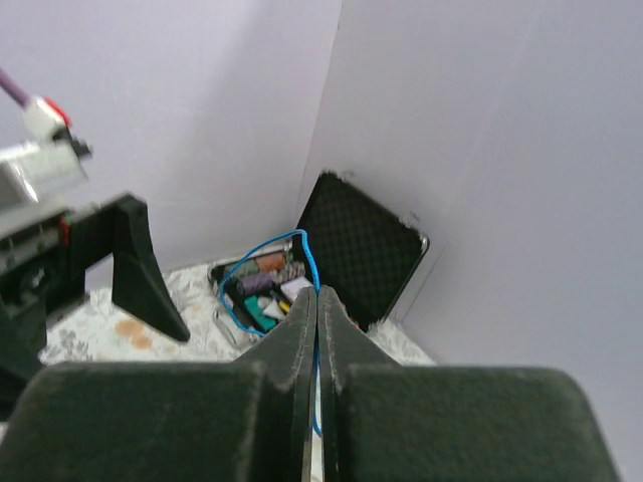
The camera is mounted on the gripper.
Q: Tell me how far into the scene the spot at (37, 93) sits, measured from the camera. [centimetres] Format: JSON
A: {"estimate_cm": 56.1}
Q: Tell me how far into the scene the spot at (359, 157) sits, measured from the camera. [centimetres] Format: JSON
A: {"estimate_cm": 85.6}
Q: Tell me how far into the scene the spot at (520, 168) sits, measured from the camera. [centimetres] Format: JSON
A: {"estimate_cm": 62.2}
Q: Tell me how far into the scene the spot at (520, 352) sits, measured from the camera. [centimetres] Format: JSON
A: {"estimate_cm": 68.0}
